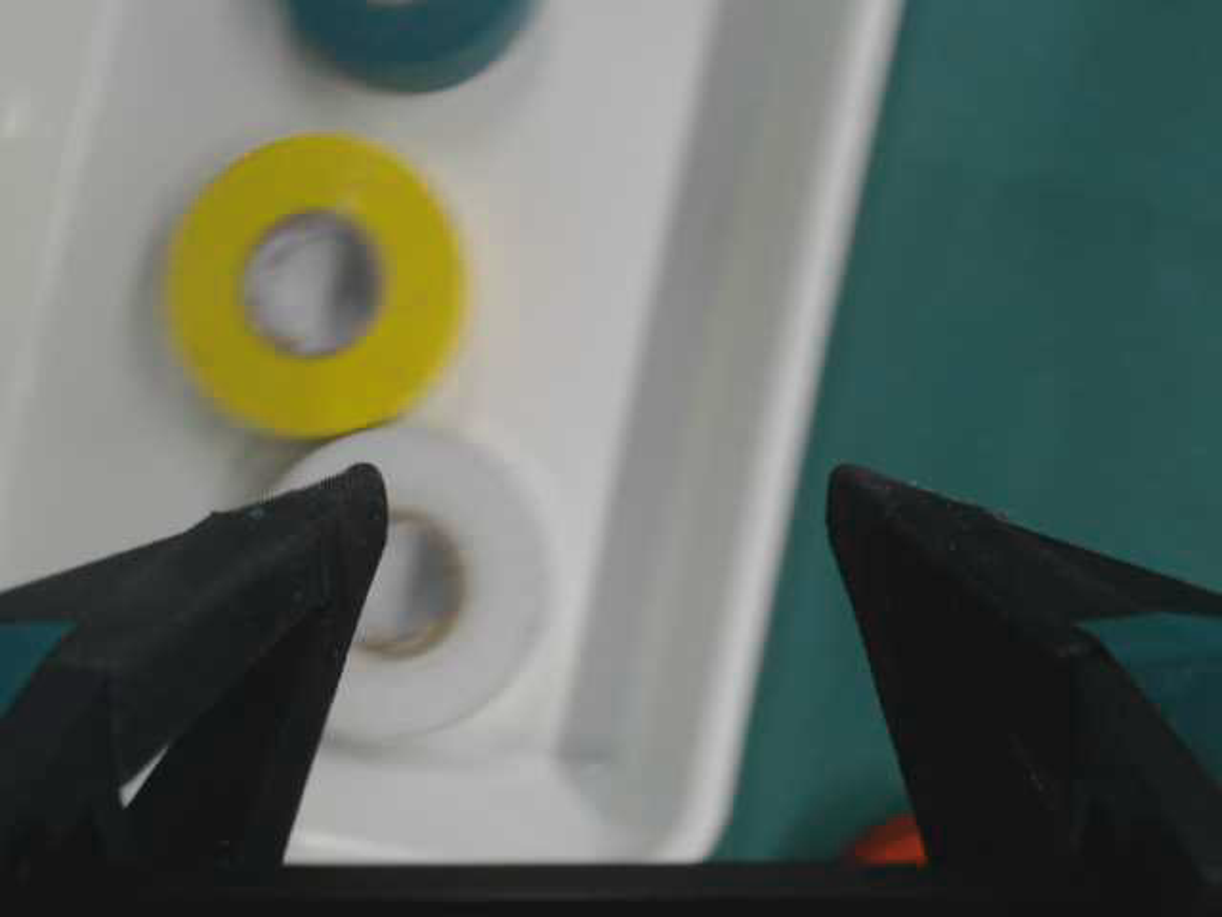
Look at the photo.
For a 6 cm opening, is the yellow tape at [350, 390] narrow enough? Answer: No
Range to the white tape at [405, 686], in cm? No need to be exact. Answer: 30
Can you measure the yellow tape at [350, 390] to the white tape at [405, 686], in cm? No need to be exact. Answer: 7
